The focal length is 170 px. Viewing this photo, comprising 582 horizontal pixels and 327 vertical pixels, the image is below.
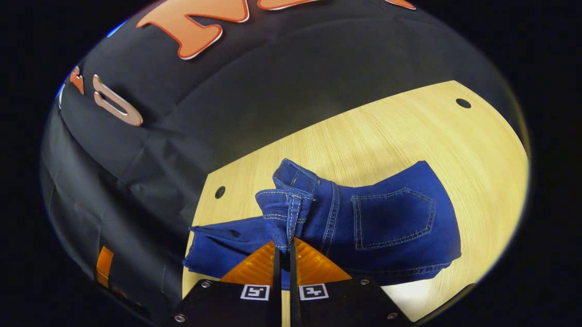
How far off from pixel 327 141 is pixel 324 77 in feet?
0.643

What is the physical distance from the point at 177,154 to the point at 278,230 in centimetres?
59.5

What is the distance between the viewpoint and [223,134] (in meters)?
0.478

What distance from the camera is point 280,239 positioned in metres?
0.129

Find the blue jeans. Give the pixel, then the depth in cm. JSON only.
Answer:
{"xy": [388, 223], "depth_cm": 16.4}

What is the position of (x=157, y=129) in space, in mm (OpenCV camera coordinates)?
(-446, -140, 408)

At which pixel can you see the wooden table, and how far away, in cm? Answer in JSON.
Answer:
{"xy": [388, 130], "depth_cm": 36.0}

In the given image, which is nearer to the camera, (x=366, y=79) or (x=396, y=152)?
(x=396, y=152)

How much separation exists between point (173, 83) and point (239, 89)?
18.3 centimetres

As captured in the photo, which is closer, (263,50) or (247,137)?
(263,50)

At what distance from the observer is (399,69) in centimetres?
30.2

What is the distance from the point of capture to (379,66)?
304 mm

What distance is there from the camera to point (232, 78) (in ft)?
1.045

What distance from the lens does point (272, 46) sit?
260mm

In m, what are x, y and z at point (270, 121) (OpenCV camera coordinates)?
(-0.056, -0.137, 0.458)

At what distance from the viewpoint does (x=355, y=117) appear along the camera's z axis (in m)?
0.458

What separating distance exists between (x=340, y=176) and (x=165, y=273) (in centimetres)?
107.9

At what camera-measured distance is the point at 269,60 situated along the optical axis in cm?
29.2

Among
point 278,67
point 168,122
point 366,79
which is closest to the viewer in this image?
point 278,67
